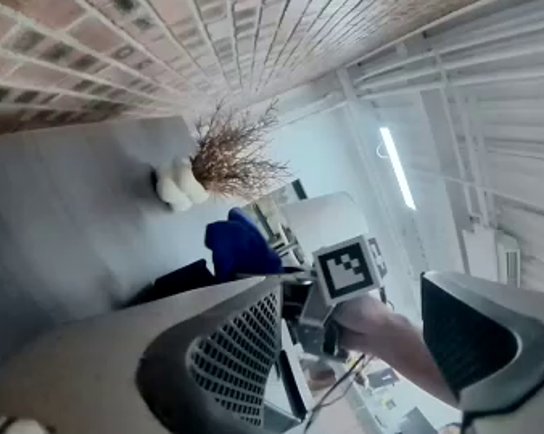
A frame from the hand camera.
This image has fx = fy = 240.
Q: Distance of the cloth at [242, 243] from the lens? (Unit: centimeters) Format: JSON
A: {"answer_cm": 34.1}
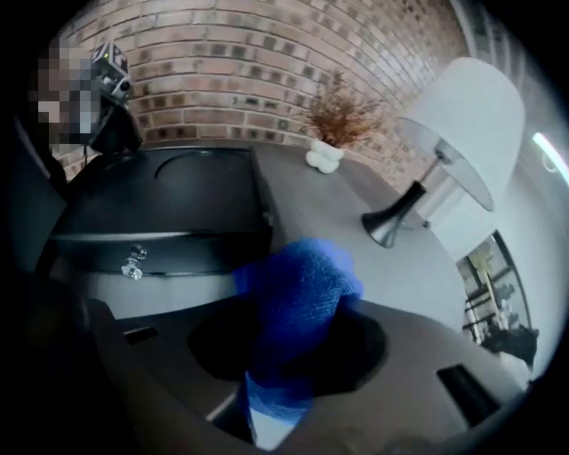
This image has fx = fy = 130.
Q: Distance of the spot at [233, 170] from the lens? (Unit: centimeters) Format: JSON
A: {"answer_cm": 13.7}
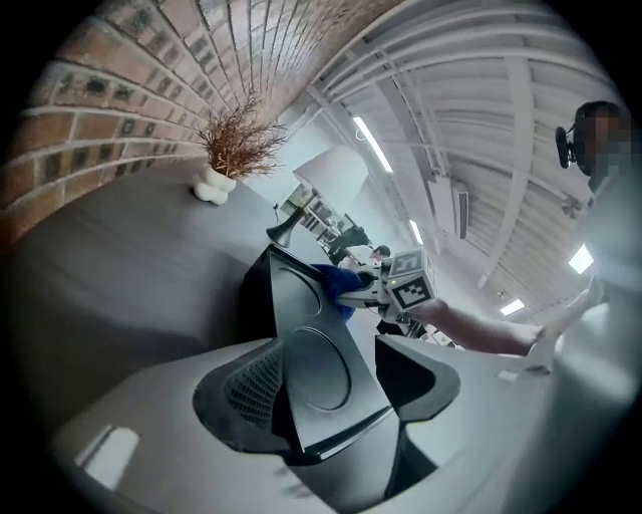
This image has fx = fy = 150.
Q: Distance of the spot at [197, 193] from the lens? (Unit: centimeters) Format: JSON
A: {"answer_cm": 28.3}
